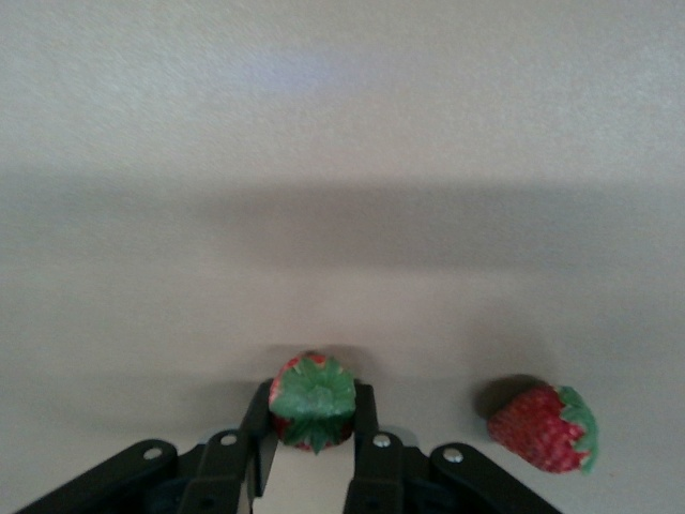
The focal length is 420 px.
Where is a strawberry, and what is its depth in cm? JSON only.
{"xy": [311, 403], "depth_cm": 13.4}
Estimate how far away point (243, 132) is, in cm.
13.2
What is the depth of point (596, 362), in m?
0.159
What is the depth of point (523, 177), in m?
0.139
